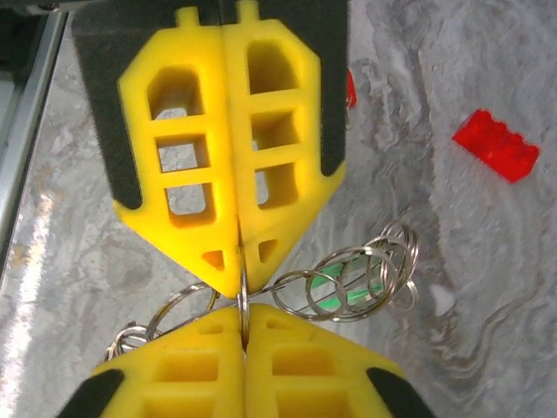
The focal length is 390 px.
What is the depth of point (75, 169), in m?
0.27
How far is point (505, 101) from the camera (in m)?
0.38
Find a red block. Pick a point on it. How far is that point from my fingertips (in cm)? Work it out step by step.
Where the fingertips would meet: at (245, 327), depth ≈ 9.3 cm
Red block: at (502, 149), depth ≈ 32.3 cm
Ahead = object depth - fingertip depth = 32.3 - 9.3 = 23.0 cm
Right of the fingertips ≈ 22.0 cm
Down from the fingertips ≈ -6.1 cm
Total distance = √(ahead² + right² + down²) = √(23.0² + 22.0² + (-6.1)²) = 32.4 cm
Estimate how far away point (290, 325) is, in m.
0.08
